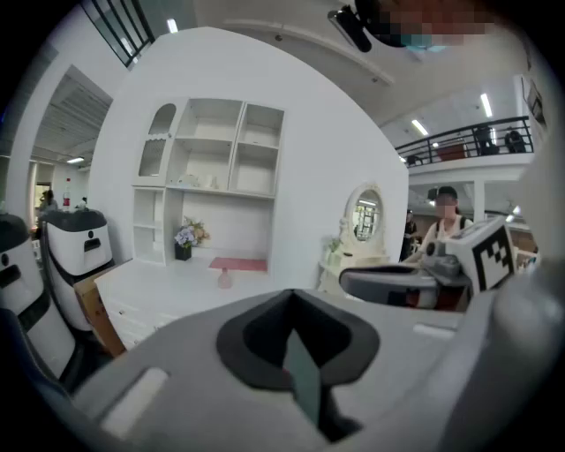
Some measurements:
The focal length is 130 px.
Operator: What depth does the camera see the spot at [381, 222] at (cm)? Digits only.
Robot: 132.5
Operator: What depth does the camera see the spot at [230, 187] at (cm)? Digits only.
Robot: 74.3
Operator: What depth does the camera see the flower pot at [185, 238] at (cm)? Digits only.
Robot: 74.5
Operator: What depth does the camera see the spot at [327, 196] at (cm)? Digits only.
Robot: 117.4
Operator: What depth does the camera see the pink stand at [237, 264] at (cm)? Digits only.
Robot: 91.1
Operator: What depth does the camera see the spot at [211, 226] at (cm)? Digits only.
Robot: 95.6
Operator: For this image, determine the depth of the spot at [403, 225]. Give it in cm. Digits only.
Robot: 156.9
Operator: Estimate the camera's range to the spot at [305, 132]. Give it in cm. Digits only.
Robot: 104.5
